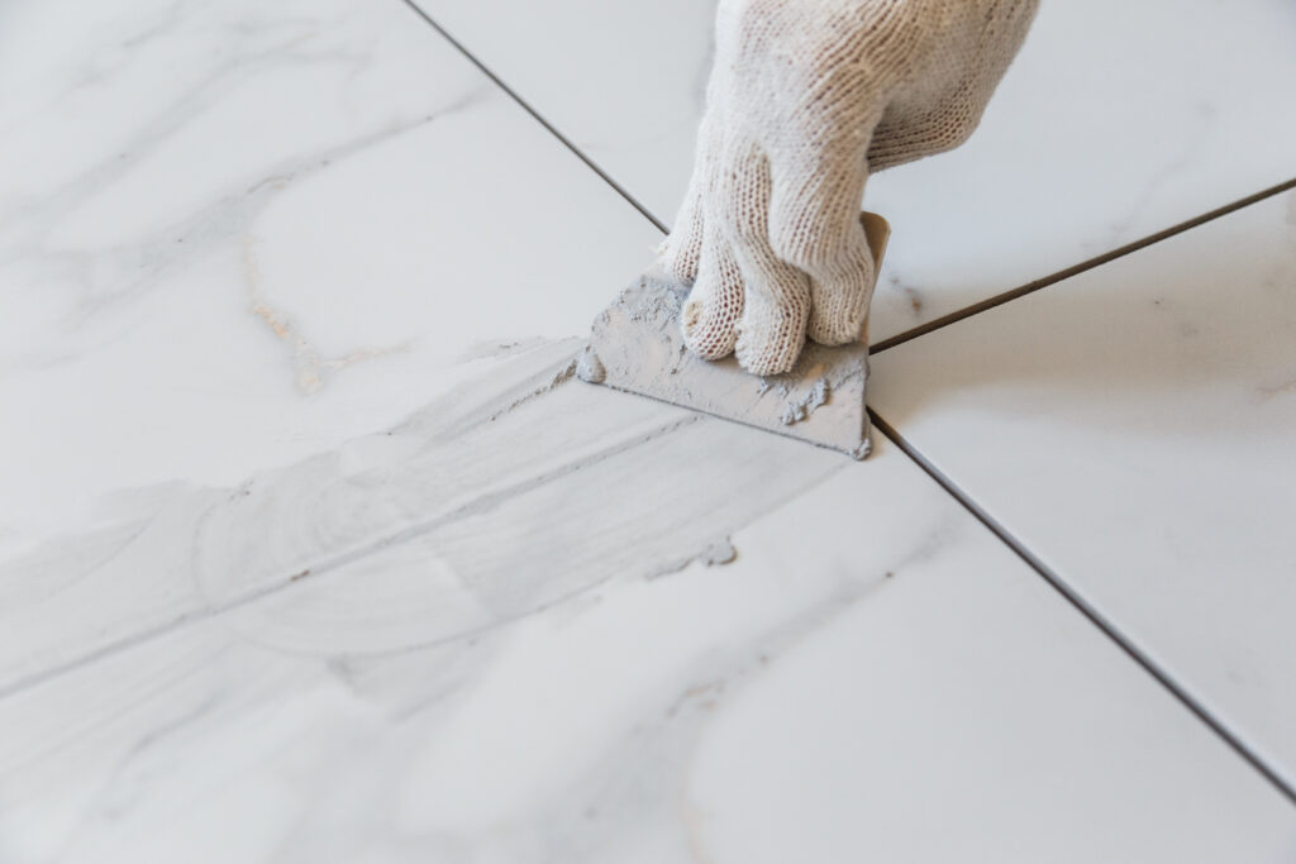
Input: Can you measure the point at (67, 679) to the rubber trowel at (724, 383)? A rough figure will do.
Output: 280 millimetres.
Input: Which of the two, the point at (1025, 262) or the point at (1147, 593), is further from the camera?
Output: The point at (1025, 262).
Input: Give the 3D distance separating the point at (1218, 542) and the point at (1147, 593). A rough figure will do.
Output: 40 millimetres.
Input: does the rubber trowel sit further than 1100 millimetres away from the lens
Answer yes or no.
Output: No.
